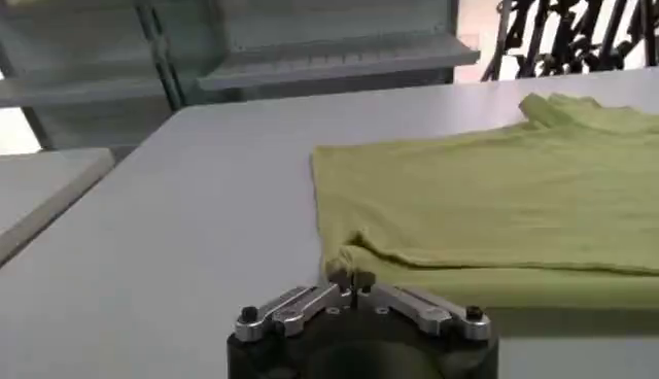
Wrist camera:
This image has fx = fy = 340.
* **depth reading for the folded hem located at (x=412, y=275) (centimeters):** 24.7
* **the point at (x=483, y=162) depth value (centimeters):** 39.2
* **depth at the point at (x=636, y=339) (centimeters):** 21.2
